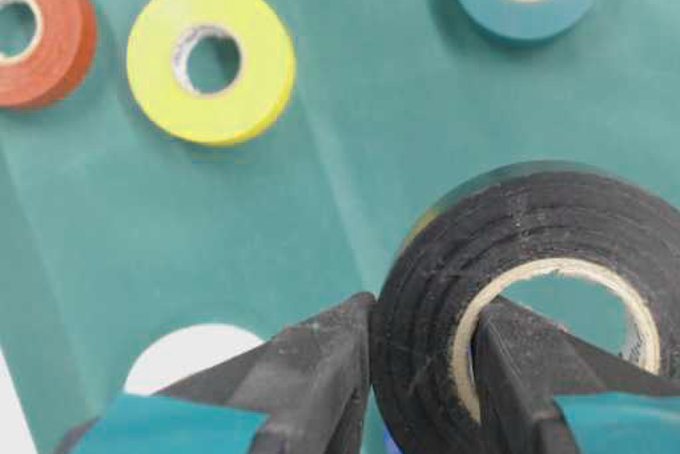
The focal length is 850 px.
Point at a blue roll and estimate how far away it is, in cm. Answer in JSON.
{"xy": [512, 15], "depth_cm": 38.7}
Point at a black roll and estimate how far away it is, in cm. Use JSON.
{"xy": [527, 217], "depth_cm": 14.4}
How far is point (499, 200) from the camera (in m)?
0.143
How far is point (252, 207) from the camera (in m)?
0.412
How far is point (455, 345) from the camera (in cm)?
15.1
